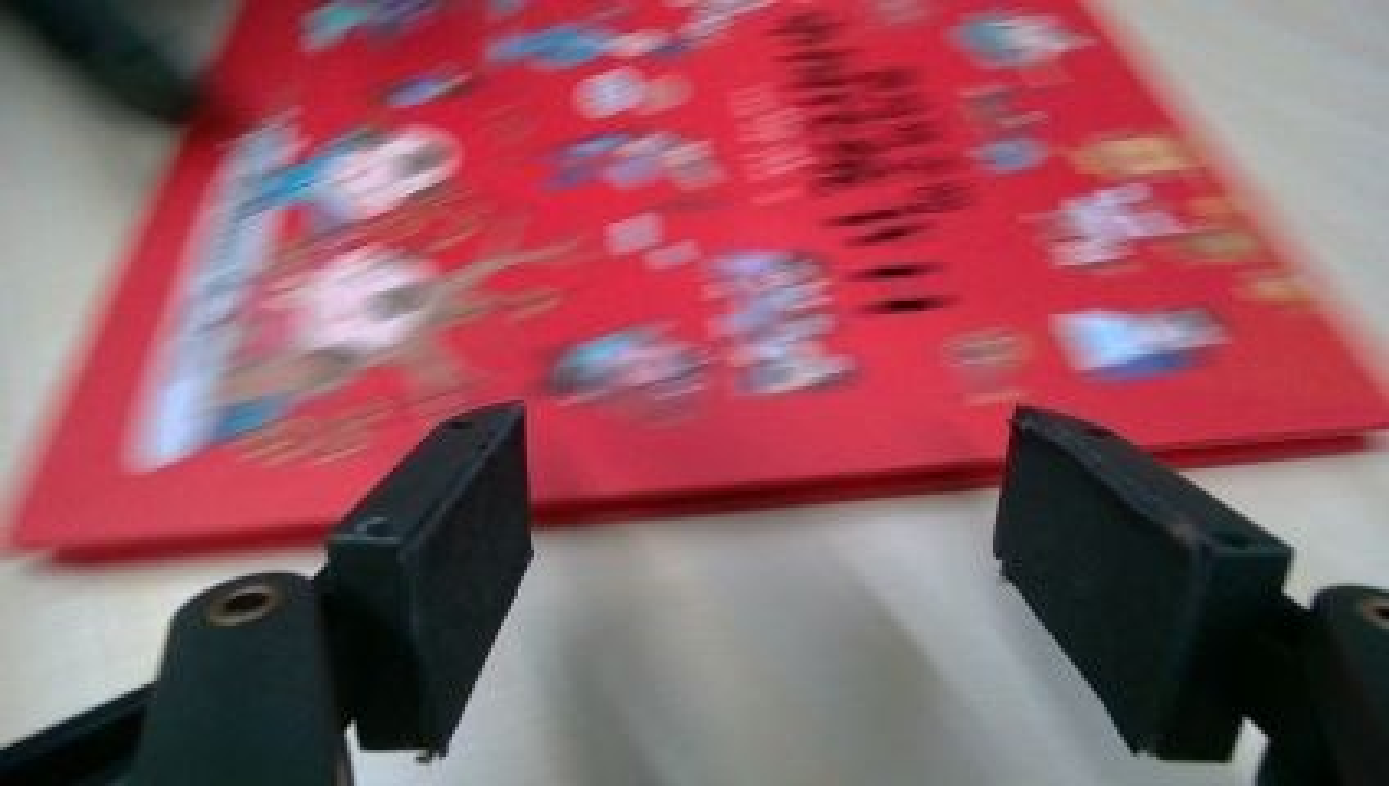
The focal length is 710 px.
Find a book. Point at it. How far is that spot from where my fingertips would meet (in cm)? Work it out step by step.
Where the fingertips would meet: at (749, 434), depth ≈ 11.2 cm
Book: at (738, 247), depth ≈ 14.9 cm
Forward = object depth - fingertip depth = 14.9 - 11.2 = 3.7 cm
Right of the fingertips ≈ 0.1 cm
Down from the fingertips ≈ -3.7 cm
Total distance = √(forward² + right² + down²) = √(3.7² + 0.1² + (-3.7)²) = 5.2 cm
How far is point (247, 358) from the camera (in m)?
0.130
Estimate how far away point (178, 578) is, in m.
0.118
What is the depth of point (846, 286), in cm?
14.4
